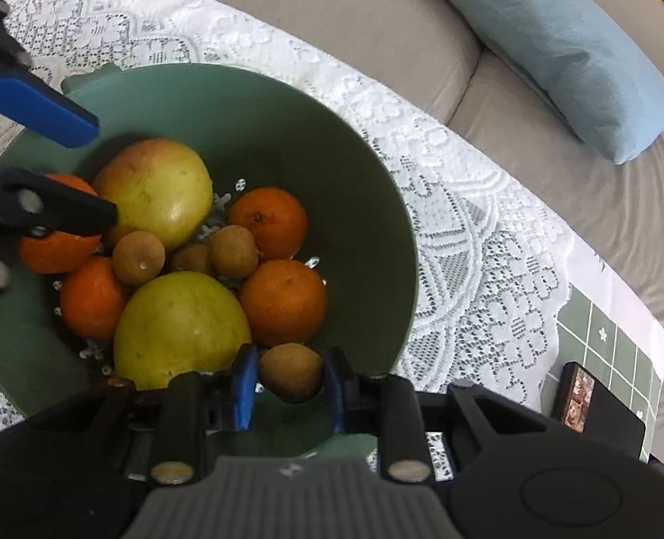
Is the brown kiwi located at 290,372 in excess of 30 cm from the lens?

no

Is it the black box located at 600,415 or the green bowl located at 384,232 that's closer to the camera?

green bowl

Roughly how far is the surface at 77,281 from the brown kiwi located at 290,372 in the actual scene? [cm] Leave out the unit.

10.9

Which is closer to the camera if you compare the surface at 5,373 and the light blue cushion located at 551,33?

surface at 5,373

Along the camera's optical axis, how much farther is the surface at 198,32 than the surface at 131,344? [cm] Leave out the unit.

15.9

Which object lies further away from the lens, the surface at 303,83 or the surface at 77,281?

surface at 303,83

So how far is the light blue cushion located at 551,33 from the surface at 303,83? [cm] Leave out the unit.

32.5

